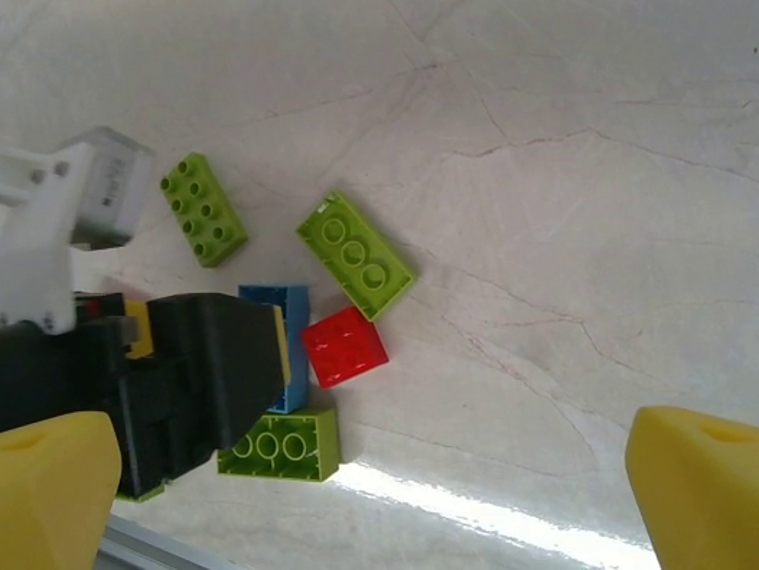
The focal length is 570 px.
If the arm on the image's right takes whichever of the two is further right, which does it take, the lime green lego at 212,227 or the red lego at 344,345? the red lego
In a Cartesian frame with y pointing up over the image, would subtracting the y of the red lego at 344,345 from the y of the lime green lego at 212,227 give a positive or negative number? positive
If the photo were a map with north at the top, would the red lego at 344,345 be south of the lime green lego at 212,227? yes
Suppose the lime green lego at 212,227 gets bumped leftward in the photo. Does that move it toward the centre? no
